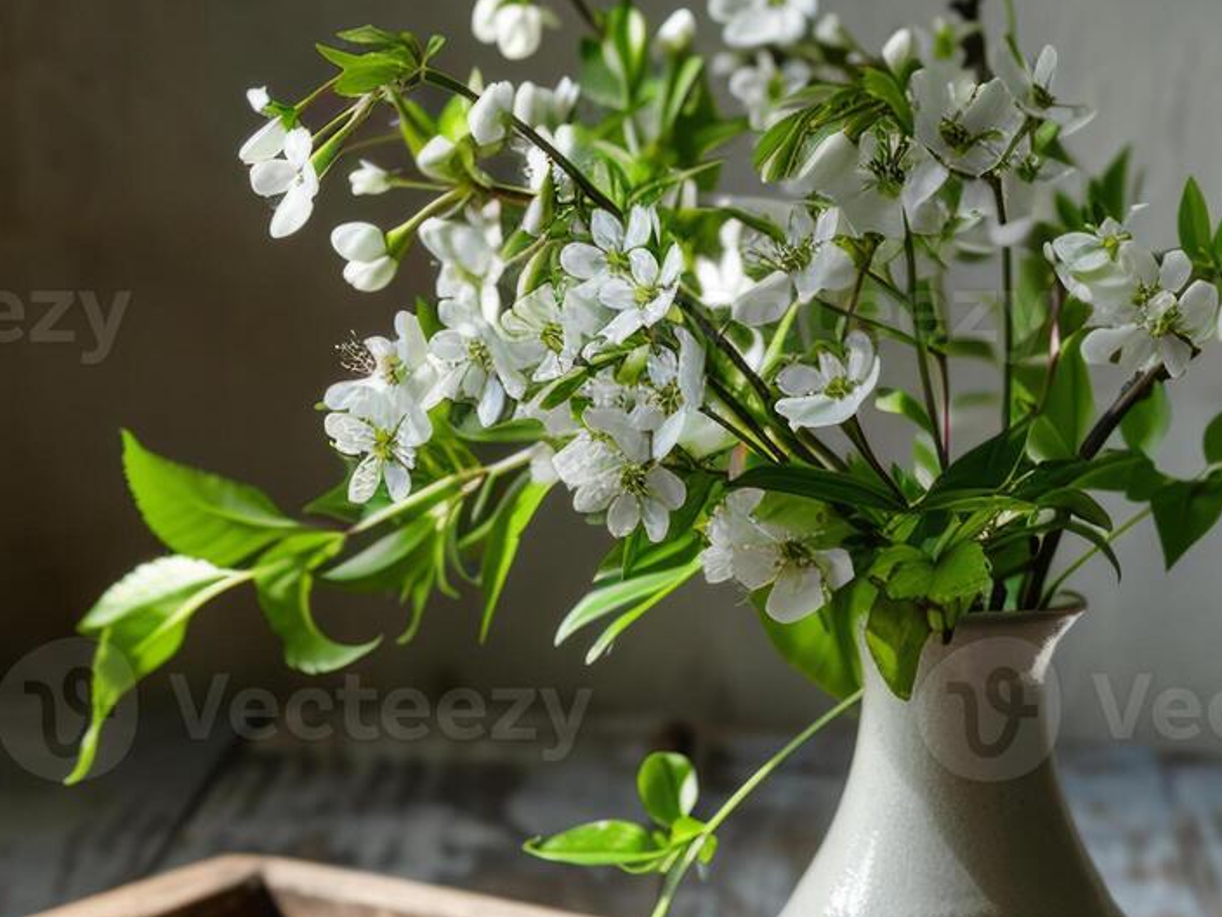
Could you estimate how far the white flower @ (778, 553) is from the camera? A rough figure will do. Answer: 94 cm
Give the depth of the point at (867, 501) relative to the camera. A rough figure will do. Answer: 95 cm
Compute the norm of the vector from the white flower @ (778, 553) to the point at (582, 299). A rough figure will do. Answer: 8 cm
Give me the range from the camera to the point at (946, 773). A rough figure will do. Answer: 100 cm
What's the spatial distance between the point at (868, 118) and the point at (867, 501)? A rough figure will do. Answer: 10 cm
